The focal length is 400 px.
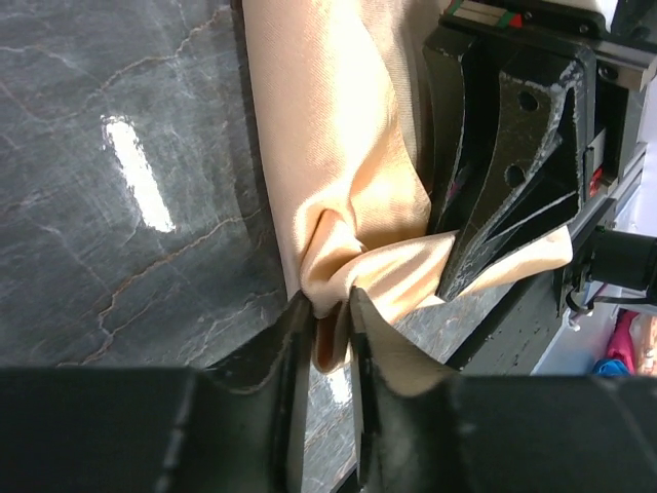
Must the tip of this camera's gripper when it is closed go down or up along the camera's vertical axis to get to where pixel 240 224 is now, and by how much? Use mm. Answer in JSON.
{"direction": "up", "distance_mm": 27}

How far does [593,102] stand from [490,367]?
25.5 cm

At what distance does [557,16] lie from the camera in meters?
0.128

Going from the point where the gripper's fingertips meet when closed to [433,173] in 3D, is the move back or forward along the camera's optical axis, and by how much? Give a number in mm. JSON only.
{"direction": "forward", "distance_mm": 41}

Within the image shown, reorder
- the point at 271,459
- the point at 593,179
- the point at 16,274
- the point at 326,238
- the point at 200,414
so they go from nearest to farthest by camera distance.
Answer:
the point at 200,414, the point at 271,459, the point at 16,274, the point at 326,238, the point at 593,179

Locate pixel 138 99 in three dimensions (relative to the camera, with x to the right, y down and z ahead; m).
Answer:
(-0.052, -0.040, 0.106)

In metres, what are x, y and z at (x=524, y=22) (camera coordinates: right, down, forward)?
(0.065, -0.077, 0.136)

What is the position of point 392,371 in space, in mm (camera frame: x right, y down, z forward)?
(11, 23, 77)

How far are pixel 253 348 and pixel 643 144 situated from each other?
768mm

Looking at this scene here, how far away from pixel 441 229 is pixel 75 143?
6.01 inches

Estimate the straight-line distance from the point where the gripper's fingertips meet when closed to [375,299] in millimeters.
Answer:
23

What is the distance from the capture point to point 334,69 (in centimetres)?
13.2

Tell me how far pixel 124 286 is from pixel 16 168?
0.039 metres

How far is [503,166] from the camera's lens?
0.154 m

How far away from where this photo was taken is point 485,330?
32.0cm

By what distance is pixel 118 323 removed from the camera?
0.376 feet

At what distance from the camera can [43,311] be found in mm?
101

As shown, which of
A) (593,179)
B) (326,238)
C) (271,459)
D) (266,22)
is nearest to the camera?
(271,459)

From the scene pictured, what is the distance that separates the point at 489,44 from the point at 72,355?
0.165m

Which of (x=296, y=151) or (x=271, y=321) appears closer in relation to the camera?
(x=296, y=151)

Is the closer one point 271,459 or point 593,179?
point 271,459

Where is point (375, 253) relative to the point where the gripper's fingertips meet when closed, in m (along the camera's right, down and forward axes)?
(0.017, -0.017, 0.007)

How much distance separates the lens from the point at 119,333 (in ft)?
0.379

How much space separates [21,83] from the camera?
0.088 metres

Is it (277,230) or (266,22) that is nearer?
(266,22)

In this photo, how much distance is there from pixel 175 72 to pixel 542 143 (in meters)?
0.119

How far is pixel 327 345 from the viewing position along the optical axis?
147mm
